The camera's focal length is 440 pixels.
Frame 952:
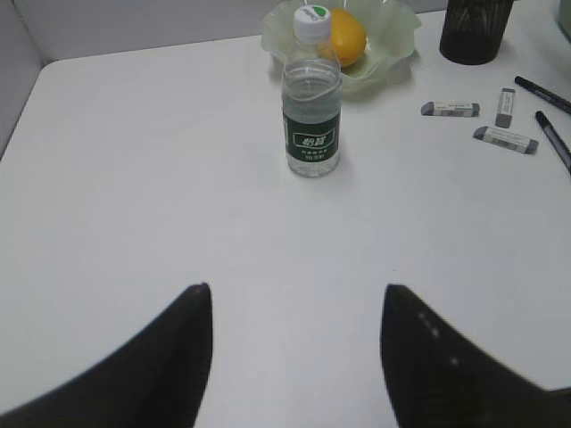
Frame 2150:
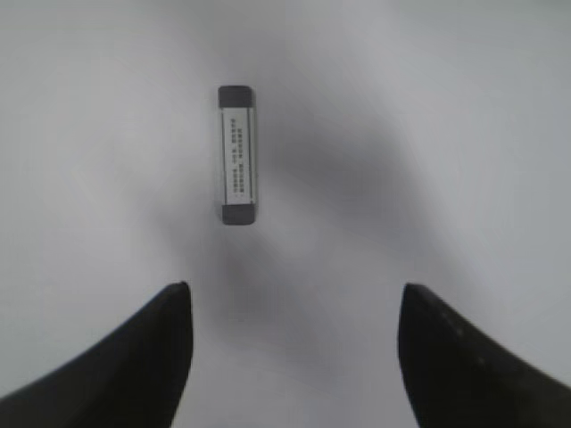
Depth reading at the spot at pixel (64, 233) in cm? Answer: 20.0
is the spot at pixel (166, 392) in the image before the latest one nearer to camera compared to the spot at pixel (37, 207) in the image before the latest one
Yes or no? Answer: yes
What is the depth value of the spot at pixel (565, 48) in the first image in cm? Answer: 61.1
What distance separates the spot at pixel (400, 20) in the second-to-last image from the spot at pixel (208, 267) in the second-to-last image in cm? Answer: 42.6
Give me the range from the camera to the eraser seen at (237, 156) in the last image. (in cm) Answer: 19.9
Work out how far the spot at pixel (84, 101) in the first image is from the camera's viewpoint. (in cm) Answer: 60.3
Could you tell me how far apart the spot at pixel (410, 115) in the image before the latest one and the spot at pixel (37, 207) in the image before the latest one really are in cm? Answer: 44.0
